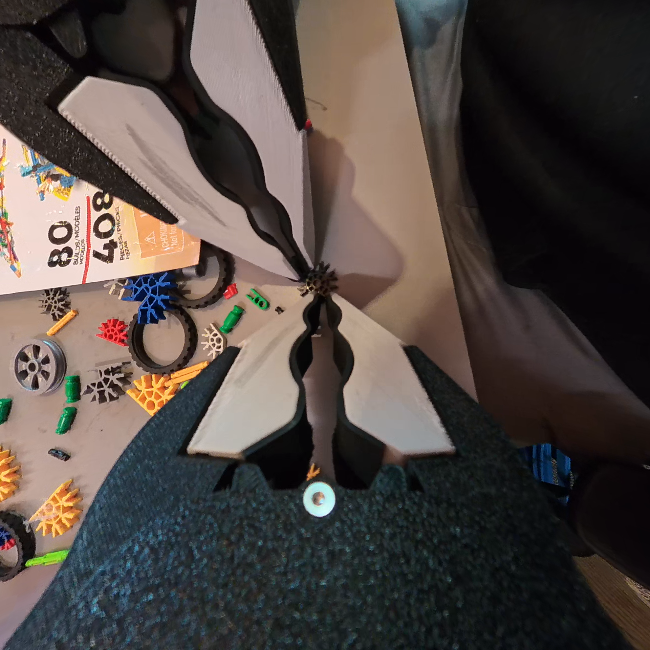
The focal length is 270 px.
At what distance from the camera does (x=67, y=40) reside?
71mm

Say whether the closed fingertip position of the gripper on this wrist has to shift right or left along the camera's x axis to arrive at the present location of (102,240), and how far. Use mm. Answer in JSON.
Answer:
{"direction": "left", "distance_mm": 142}

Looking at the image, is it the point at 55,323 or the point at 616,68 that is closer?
the point at 616,68

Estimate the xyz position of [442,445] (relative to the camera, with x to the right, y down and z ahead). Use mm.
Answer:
(28, 29, 65)

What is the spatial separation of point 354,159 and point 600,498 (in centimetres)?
30.0

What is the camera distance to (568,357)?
0.699 feet

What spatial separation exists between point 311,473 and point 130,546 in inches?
4.68

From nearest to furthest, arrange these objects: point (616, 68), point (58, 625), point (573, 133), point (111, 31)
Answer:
point (58, 625), point (111, 31), point (616, 68), point (573, 133)

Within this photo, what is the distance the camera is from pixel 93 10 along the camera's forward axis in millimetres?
76

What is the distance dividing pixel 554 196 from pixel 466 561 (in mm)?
192

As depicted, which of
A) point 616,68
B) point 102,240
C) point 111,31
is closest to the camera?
point 111,31

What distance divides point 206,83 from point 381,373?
10.6 centimetres

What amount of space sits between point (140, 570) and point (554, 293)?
0.263 metres

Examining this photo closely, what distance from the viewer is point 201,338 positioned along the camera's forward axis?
16.9cm

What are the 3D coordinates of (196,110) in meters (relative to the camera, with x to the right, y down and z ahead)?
(-0.055, -0.092, 0.117)

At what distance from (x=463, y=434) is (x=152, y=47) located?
0.152m

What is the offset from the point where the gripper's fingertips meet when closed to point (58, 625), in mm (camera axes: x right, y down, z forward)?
(-38, 59, -112)

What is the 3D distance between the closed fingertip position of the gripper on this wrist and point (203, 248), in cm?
8.3

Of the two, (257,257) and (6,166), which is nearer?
(257,257)

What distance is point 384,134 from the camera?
0.497 ft

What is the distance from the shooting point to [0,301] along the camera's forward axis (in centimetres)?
19.6

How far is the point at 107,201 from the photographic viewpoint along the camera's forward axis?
0.570ft

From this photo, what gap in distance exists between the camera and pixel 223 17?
0.079 m

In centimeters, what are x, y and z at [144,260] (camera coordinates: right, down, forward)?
(-10.8, -3.8, 16.2)

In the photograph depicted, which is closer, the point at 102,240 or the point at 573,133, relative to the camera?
the point at 573,133

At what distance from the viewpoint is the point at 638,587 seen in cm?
44.7

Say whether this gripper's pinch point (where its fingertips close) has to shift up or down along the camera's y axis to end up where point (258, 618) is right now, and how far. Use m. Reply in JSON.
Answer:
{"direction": "down", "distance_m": 0.057}
